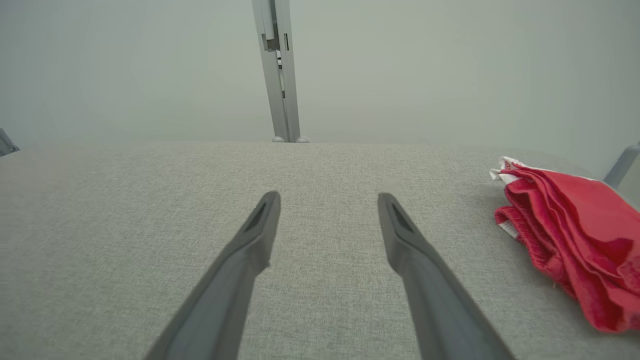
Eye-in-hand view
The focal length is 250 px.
From the camera, how far is the point at 259,14? (in mm)

Looks like 547 mm.

the depth at the point at 555,237? (in mm)

Around 176 mm.

Say how far the point at 555,237 is from the point at 155,198. (in mm)

I get 376 mm.

the point at 155,198 or the point at 359,247 nearer to camera

The point at 359,247 is nearer.

How do the point at 448,284 and the point at 528,222 compare, which is closer to the camera?

The point at 448,284 is nearer.

Where along the depth axis is the point at 104,17, counting from the camera? (in mm)

About 571 mm from the camera.

How far are the point at 528,222 and the point at 104,17 from each other? (in mm)

About 896 mm, straight-line.

